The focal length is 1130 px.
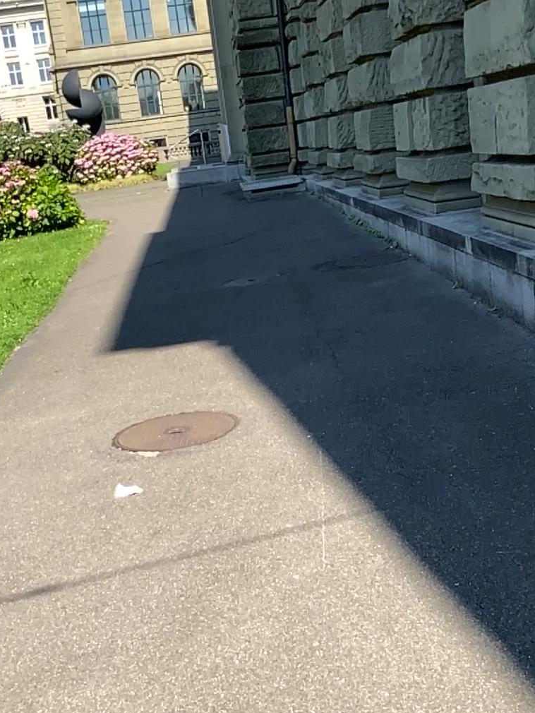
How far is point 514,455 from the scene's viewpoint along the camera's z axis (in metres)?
4.53

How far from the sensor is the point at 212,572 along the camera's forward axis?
12.7 feet

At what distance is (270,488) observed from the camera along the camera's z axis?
460cm

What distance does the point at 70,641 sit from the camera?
137 inches

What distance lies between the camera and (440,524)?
3971 millimetres

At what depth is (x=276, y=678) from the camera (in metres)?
3.08

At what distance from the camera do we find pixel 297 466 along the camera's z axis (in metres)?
4.82

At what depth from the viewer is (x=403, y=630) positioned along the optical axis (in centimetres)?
325
